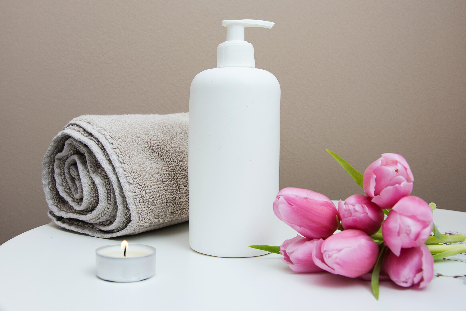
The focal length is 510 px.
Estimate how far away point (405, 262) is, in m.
0.32
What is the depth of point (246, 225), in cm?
39.5
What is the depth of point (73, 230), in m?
0.47
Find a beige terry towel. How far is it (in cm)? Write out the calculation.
Pixel: (119, 174)
Endpoints: (45, 189), (187, 159)
Size in the image = √((187 - 45)² + (189 - 159)²) = 145 px
Real size ≈ 12.8 cm
Distance from the camera = focal length · real size / size in the image = 510 · 12.8 / 145 = 45.0 cm
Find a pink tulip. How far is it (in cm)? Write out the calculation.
Pixel: (346, 253)
Endpoints: (312, 254), (378, 252)
Size in the image = √((378 - 312)² + (254 - 252)²) = 66 px
Real size ≈ 4.2 cm
Distance from the camera = focal length · real size / size in the image = 510 · 4.2 / 66 = 32.5 cm
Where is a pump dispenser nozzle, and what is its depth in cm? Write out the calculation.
Pixel: (238, 43)
Endpoints: (225, 66), (251, 19)
Size in the image = √((251 - 225)² + (66 - 19)²) = 54 px
Real size ≈ 4.3 cm
Distance from the camera = focal length · real size / size in the image = 510 · 4.3 / 54 = 40.6 cm
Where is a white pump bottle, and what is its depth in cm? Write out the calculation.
Pixel: (233, 150)
Endpoints: (229, 256), (241, 19)
Size in the image = √((241 - 229)² + (256 - 19)²) = 237 px
Real size ≈ 18.4 cm
Distance from the camera = focal length · real size / size in the image = 510 · 18.4 / 237 = 39.6 cm
